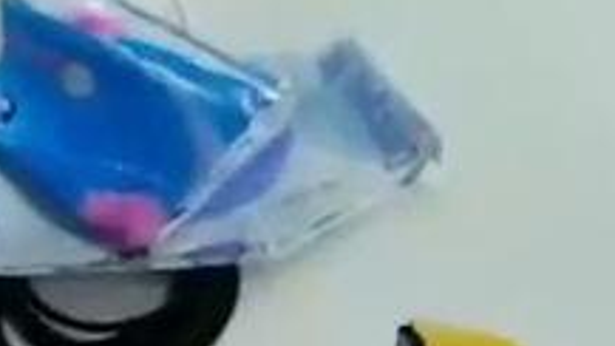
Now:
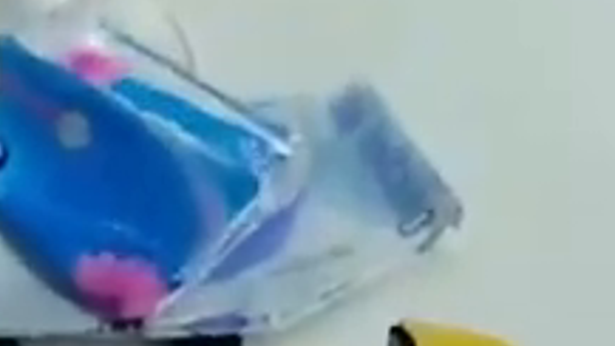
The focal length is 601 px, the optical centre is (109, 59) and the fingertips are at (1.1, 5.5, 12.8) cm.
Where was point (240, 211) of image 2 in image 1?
[234, 142]
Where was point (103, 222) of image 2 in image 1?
[107, 163]
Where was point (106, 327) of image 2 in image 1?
[113, 258]
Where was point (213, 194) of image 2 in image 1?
[209, 130]
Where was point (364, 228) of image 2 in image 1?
[351, 164]
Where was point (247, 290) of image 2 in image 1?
[244, 221]
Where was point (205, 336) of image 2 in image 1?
[205, 266]
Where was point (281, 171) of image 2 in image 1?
[271, 111]
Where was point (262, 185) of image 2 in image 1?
[252, 120]
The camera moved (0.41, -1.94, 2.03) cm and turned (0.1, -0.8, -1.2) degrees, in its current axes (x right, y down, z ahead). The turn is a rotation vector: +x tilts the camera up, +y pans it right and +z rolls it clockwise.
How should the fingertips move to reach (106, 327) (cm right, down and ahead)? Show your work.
Same point in image 1: (113, 258)
Lens distortion: too large to triangulate
Depth ≈ 19.7 cm
Right of the camera ≈ -0.1 cm
Down from the camera ≈ 9.5 cm
Offset = (right, down, depth) − fingertips = (-0.1, 9.5, 19.7) − (1.1, 5.5, 12.8) = (-1.2, 4.0, 6.9) cm
If I closed now, would that point be between the fingertips? no
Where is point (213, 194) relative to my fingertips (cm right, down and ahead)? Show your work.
Same point in image 1: (209, 130)
Lens distortion: small
With the camera's turn undone = (209, 130) rotated by (-0.1, 0.8, 1.2) degrees = (216, 133)
Parallax in y = 133 − 194 = -61 px
Pixels from centre = 133 − 59 = 74 px
Depth = (focal length × move down − pixels from centre × move ahead) / parallax = (601 × (-1.94) − 74 × 2.03) / (-61) = (-1165.94 − 150.22) / (-61) = -1316.16 / (-61) = 21.6 cm
Right of the camera ≈ 3.9 cm
Down from the camera ≈ 5.0 cm
Offset = (right, down, depth) − fingertips = (3.9, 5.0, 21.6) − (1.1, 5.5, 12.8) = (2.8, -0.5, 8.8) cm
If I closed now, would that point be between the fingertips? no
